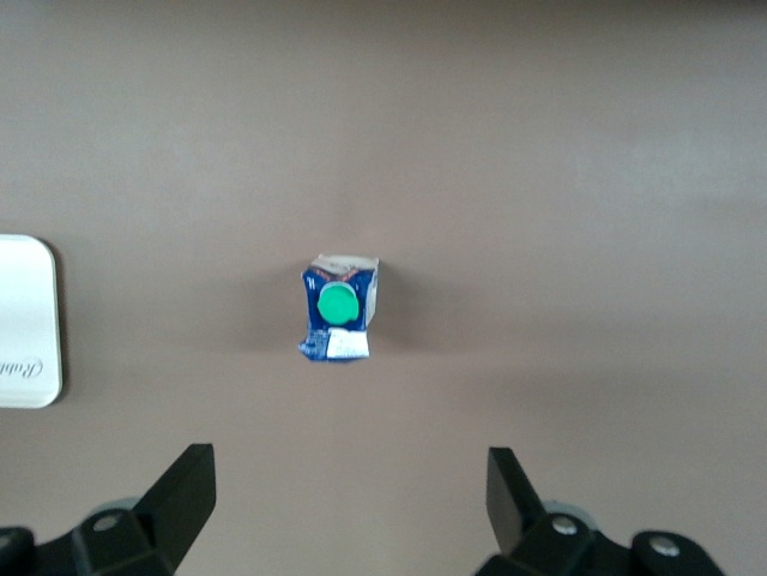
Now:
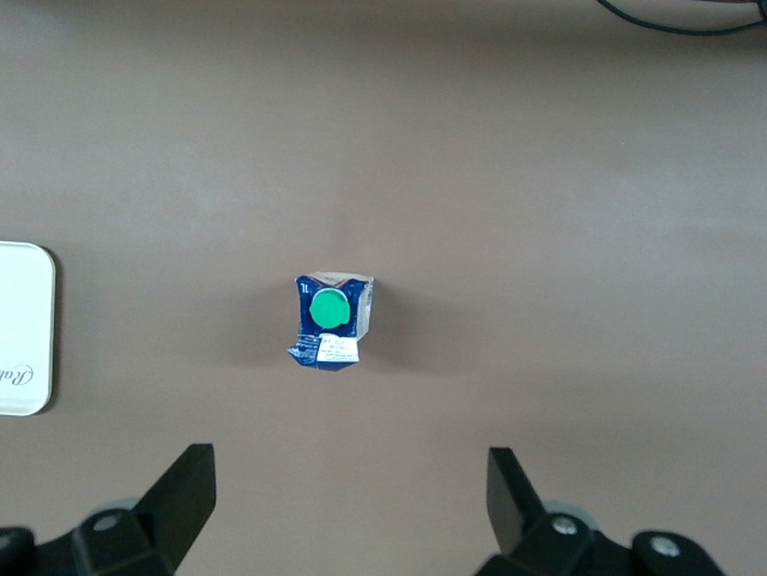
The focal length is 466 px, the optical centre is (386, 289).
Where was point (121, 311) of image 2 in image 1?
[125, 301]
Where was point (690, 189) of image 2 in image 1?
[705, 157]
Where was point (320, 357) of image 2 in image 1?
[330, 352]
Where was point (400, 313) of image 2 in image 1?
[407, 295]
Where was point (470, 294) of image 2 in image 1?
[477, 273]
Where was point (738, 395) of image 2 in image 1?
[747, 365]
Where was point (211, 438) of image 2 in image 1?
[223, 423]
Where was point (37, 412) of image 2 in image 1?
[49, 404]
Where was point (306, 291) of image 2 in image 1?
[313, 286]
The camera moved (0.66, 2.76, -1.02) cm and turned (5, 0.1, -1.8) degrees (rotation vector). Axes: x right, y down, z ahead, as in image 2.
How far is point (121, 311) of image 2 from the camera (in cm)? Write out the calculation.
Same point in image 1: (125, 301)
Lens distortion: small
Without the rotation = (125, 301) rotated by (-5, -0.1, 1.8) degrees = (122, 334)
Shift in y = 334 - 311 = 23 px
Pixels from centre = 334 - 289 = 45 px
Depth = (focal length * move down - pixels from centre * move ahead) / shift = (466 * 2.76 - 45 * (-1.02)) / 23 = (1286.16 - (-45.9)) / 23 = 1332.06 / 23 = 57.9 cm
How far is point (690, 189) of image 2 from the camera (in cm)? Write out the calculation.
Same point in image 1: (705, 157)
Lens distortion: small
Without the rotation = (705, 157) rotated by (-5, -0.1, 1.8) degrees = (701, 210)
Shift in y = 210 - 189 = 21 px
Pixels from centre = 210 - 289 = -79 px
Depth = (focal length * move down - pixels from centre * move ahead) / shift = (466 * 2.76 - (-79) * (-1.02)) / 21 = (1286.16 - 80.58) / 21 = 1205.58 / 21 = 57.4 cm
